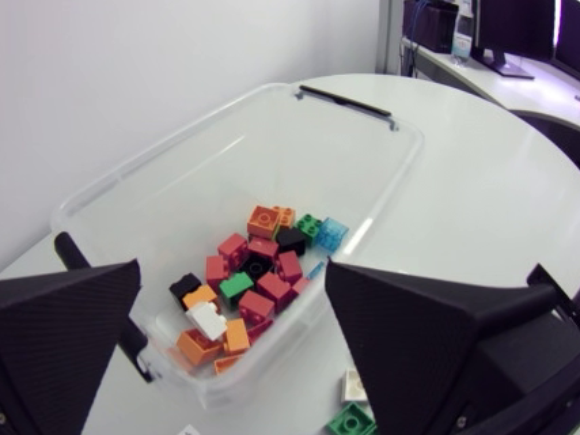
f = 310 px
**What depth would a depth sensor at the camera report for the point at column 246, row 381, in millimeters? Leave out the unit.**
123

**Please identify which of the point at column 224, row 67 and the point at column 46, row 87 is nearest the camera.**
point at column 46, row 87

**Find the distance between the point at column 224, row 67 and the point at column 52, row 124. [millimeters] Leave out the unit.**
379

